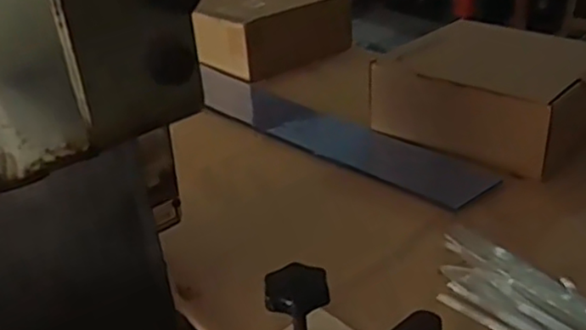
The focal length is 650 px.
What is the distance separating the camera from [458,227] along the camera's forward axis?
66.7cm

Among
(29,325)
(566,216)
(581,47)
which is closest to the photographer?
(29,325)

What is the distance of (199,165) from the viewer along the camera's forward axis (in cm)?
83.2

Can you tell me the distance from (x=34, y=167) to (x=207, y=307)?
0.427 meters

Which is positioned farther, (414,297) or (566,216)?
(566,216)

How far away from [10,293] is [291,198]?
1.844ft

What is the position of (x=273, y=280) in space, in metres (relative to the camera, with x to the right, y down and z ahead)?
(-0.010, 0.062, 0.347)

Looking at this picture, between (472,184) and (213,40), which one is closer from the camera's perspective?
(472,184)

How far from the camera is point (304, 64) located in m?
1.182

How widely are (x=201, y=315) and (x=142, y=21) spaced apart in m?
0.432

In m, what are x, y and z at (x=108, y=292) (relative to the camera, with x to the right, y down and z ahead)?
(-0.062, 0.044, 0.227)

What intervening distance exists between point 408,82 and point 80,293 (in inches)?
26.56

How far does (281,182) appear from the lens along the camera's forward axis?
78.1cm

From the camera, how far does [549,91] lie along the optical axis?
893mm

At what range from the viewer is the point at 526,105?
0.734m

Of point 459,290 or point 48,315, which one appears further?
point 459,290

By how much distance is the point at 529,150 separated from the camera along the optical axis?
2.451 ft

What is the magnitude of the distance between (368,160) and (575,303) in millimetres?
357

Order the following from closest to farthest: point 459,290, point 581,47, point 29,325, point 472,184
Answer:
point 29,325
point 459,290
point 472,184
point 581,47

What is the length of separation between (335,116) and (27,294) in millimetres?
765

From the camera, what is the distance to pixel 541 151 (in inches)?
29.02

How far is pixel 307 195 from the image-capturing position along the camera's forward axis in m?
0.758

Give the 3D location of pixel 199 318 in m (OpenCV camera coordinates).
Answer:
(-0.084, 0.139, 0.589)
